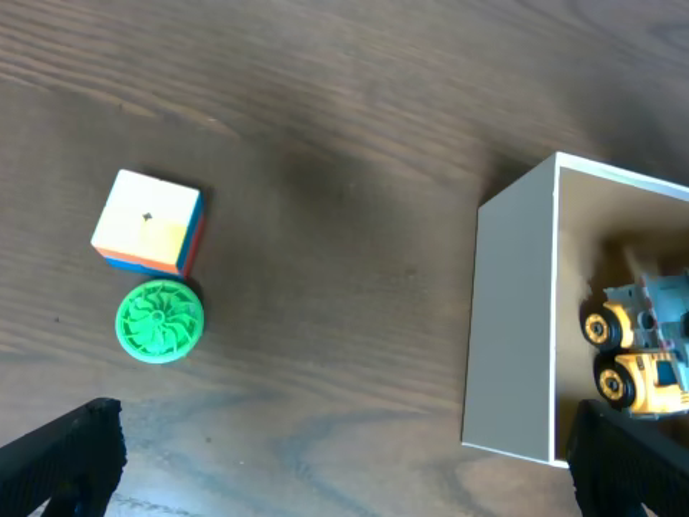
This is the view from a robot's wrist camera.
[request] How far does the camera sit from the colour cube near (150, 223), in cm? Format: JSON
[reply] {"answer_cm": 27.4}
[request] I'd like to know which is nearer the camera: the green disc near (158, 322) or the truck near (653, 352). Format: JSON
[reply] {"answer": "green disc"}
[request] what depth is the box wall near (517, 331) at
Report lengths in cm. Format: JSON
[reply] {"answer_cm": 29.1}
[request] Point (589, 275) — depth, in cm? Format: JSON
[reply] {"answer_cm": 39.6}
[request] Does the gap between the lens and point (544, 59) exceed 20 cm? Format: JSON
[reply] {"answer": true}
